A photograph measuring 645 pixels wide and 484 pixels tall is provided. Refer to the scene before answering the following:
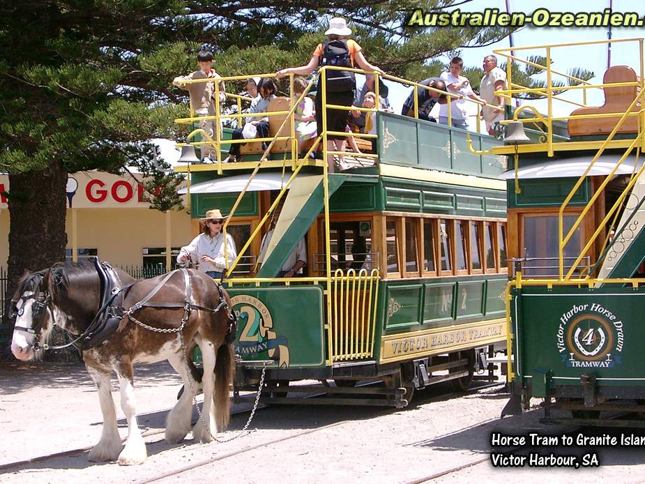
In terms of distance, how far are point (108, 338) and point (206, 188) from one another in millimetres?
3181

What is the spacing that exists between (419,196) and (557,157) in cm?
255

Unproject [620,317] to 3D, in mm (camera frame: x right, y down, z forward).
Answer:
(2817, 714, 9629)

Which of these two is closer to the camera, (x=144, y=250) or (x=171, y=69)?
(x=171, y=69)

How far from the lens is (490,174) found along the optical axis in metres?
15.9

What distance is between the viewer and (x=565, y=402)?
1016cm

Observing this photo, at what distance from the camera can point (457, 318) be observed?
14.4 m

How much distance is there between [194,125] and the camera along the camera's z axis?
49.6ft

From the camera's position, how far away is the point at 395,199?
1277cm

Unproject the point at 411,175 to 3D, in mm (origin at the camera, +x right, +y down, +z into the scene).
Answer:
(1144, -860, 13208)

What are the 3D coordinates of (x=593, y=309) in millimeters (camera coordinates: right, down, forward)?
(2581, 642, 9733)

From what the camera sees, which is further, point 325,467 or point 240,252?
point 240,252

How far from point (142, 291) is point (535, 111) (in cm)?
462

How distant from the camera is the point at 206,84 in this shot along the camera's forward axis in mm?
13711

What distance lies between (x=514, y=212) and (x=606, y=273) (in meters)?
1.72

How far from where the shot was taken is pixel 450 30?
19633 mm

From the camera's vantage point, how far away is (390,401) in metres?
12.6

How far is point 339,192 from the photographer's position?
1268cm

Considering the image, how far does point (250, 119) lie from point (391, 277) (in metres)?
2.90

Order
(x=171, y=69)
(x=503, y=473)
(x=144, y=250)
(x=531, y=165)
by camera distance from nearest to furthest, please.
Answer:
(x=503, y=473)
(x=531, y=165)
(x=171, y=69)
(x=144, y=250)

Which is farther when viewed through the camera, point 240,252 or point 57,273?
point 240,252

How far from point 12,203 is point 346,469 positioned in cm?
1248

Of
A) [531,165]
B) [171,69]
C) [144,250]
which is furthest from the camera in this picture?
[144,250]
